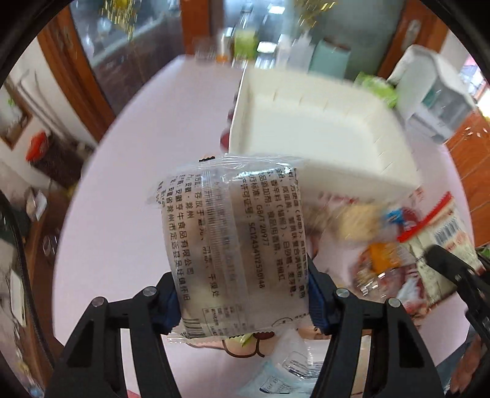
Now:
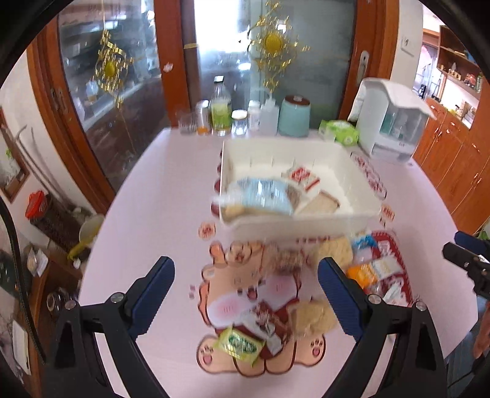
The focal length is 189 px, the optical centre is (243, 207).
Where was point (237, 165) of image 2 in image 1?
[258, 97]
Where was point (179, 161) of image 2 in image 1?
[190, 88]
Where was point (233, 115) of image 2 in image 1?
[259, 48]
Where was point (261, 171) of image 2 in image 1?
[286, 108]
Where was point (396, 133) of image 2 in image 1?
[438, 111]
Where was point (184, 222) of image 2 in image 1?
[185, 154]
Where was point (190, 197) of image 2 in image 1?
[197, 126]
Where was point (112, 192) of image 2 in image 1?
hidden
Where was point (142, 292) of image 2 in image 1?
on the gripper
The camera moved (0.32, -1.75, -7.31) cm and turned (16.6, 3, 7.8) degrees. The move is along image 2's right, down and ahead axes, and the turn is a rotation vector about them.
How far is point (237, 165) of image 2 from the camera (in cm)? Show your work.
Match in image 1: (258, 97)
Lens distortion: too large to triangulate
Depth ≈ 49.5 cm
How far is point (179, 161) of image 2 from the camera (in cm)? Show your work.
Match in image 1: (190, 88)
Lens distortion: too large to triangulate
Depth ≈ 52.9 cm
